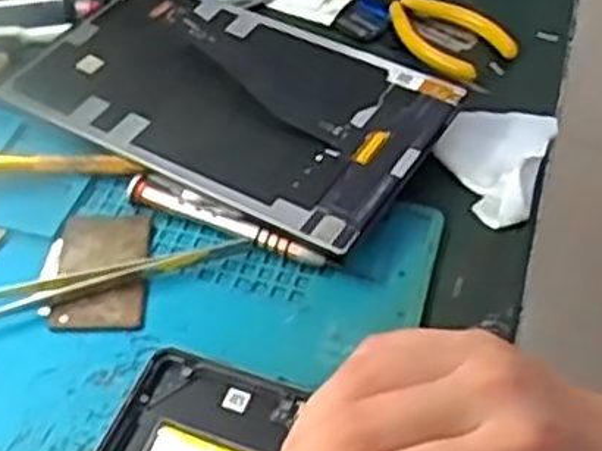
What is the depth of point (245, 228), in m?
0.411
